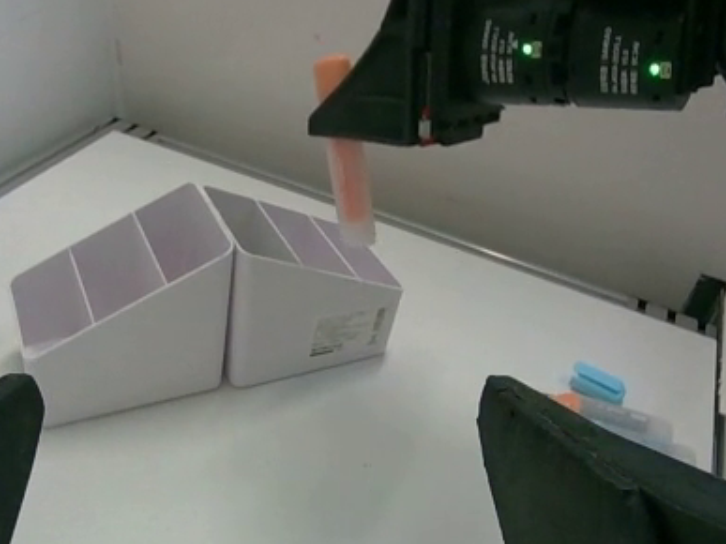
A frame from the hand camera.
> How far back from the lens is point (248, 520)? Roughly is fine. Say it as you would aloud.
forty-seven centimetres
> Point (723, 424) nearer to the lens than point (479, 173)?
yes
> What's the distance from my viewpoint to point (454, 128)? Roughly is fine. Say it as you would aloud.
forty centimetres
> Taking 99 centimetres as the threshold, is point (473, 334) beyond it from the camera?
no
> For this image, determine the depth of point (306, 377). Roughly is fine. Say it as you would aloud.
fifty-nine centimetres
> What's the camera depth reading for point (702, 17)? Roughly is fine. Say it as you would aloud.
thirty-three centimetres
